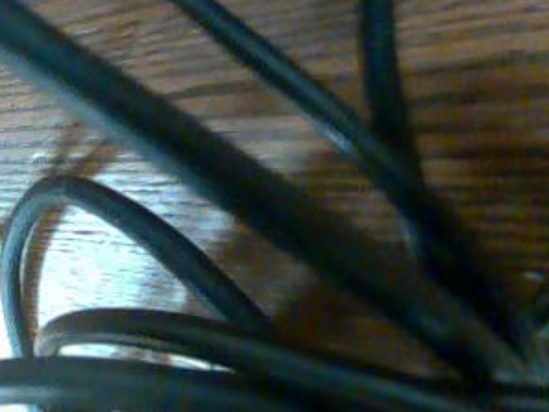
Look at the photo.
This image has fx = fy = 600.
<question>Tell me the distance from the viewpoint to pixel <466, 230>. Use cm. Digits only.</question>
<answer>7.2</answer>
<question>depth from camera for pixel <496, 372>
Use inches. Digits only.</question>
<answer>2.7</answer>
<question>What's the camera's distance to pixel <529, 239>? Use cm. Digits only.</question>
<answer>7.0</answer>
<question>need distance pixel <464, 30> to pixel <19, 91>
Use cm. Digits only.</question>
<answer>7.0</answer>
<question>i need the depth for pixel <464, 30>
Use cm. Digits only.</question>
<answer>6.4</answer>
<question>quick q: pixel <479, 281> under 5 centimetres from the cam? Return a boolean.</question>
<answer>false</answer>
